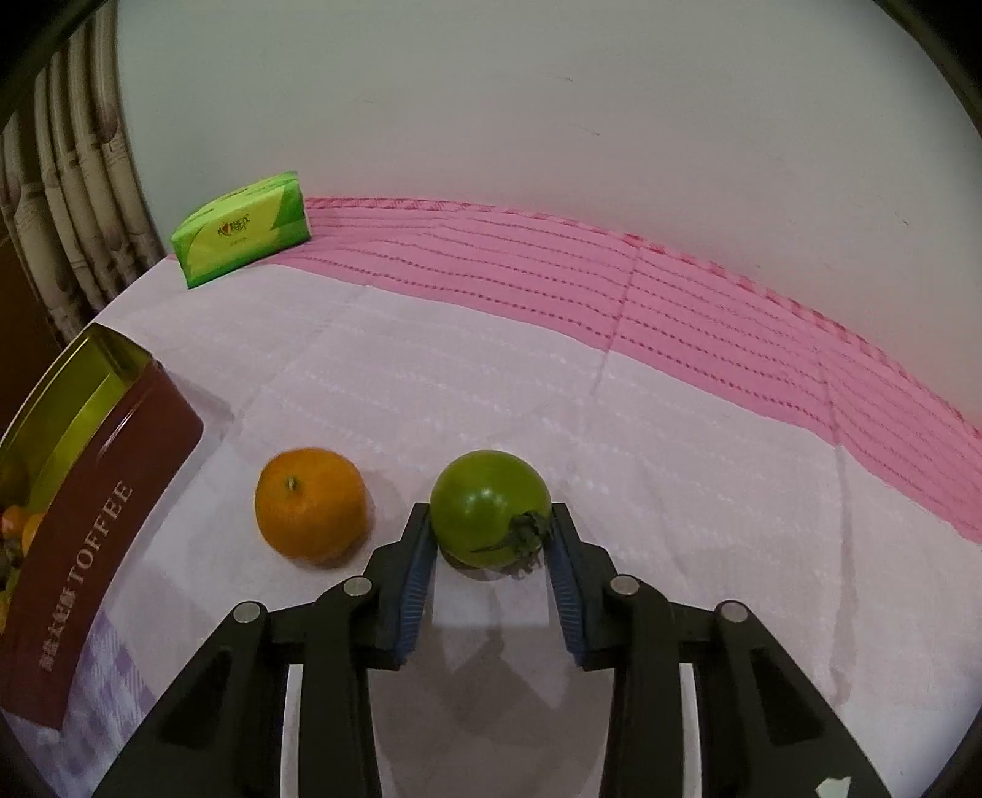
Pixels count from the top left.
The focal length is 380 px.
Which side of the green tissue pack seen at (242, 227), right or left in the camera view, faces away from the green tomato seen at (488, 506)?
A: right B: left
B
If some code reports x(the green tissue pack seen at (242, 227)) < x(the green tomato seen at (488, 506)) for this photo, which way across the image, right or left, does its x-axis run?
A: left B: right
B
Towing the green tomato seen at (488, 506) and the green tissue pack seen at (242, 227) away from the lens together, is the green tissue pack seen at (242, 227) the trailing one?
A: yes B: no
B
